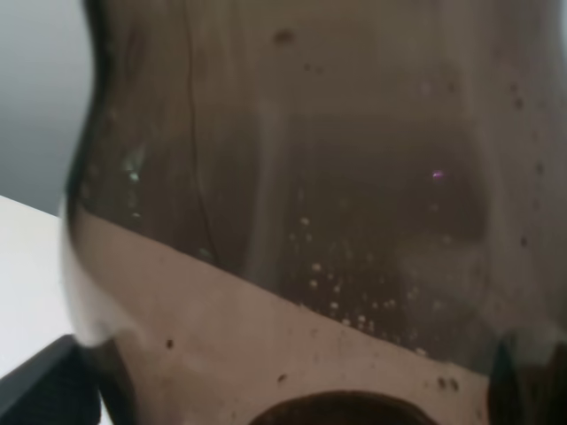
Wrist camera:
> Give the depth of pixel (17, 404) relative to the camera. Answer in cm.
It's about 9.6 cm away.
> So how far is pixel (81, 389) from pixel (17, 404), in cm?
It's about 2.6 cm.
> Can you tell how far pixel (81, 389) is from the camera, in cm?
The camera is 12.1 cm from pixel (81, 389).
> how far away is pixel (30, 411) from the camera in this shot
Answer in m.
I'd say 0.100 m.
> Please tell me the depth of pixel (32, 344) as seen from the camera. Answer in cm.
Pixel (32, 344) sits about 30.7 cm away.
